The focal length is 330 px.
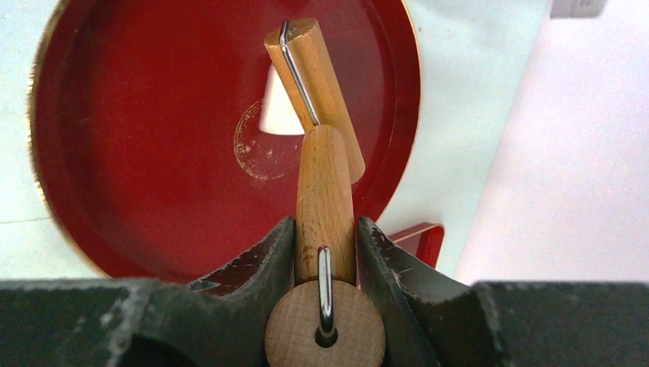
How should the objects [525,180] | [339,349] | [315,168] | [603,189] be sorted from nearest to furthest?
[339,349] < [315,168] < [603,189] < [525,180]

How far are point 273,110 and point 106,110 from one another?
0.11m

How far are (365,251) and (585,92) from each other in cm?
47.7

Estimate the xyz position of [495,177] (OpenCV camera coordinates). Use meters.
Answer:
(0.273, -0.013, 0.532)

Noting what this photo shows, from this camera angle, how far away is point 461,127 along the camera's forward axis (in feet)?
1.43

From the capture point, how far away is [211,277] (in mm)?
79

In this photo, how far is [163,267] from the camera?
0.841ft

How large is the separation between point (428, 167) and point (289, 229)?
0.33 m

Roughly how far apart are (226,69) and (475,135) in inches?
14.42

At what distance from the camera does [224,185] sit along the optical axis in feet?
0.86

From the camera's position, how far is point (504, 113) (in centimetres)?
49.1

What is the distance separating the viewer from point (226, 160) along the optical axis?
10.08 inches

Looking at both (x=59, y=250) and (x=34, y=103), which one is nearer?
(x=34, y=103)

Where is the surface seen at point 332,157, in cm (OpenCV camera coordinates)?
(0.3, -1.3, 15.5)

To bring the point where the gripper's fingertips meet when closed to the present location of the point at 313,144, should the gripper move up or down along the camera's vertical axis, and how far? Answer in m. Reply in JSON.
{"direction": "up", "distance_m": 0.037}

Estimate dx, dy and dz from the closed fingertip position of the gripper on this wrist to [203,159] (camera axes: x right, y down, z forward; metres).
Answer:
(-0.092, -0.036, 0.096)

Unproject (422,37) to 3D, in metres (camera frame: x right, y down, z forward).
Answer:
(0.096, -0.150, 0.331)

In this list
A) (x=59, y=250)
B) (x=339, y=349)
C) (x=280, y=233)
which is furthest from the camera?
(x=59, y=250)

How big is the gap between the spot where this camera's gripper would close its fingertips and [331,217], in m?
0.02

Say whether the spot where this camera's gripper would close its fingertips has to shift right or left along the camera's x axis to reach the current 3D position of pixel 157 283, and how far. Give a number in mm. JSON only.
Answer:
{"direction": "left", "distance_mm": 18}

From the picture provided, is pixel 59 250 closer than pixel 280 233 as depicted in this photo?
No

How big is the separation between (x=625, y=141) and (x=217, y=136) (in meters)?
0.47

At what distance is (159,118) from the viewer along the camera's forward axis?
217 millimetres

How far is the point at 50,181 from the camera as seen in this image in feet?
0.59

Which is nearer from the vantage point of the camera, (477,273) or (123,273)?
(123,273)

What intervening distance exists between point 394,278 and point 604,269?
19.64 inches

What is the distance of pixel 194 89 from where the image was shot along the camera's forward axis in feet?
0.73
